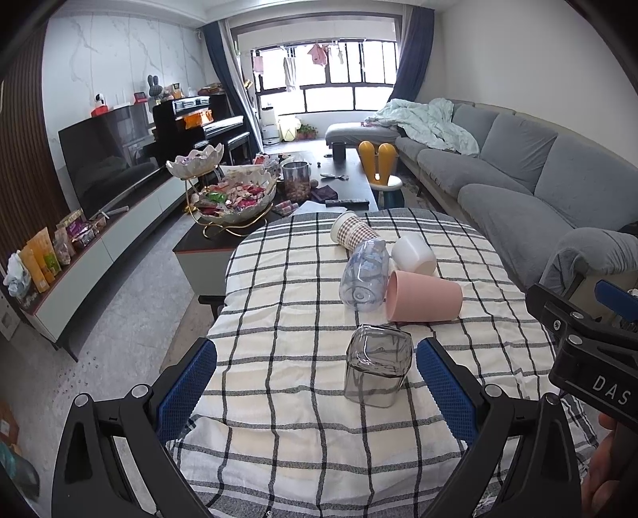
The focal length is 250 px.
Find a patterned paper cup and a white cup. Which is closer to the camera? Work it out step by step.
Patterned paper cup: pixel (349, 231), depth ≈ 45.6 cm
White cup: pixel (413, 256), depth ≈ 38.8 cm
Depths: 38.8 < 45.6
Answer: white cup
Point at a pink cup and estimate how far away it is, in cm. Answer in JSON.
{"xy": [415, 297], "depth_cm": 31.0}
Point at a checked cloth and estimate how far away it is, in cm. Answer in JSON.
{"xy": [273, 438], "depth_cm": 23.3}
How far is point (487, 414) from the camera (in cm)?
5.2
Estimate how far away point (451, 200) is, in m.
1.216
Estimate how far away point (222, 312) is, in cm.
39.2
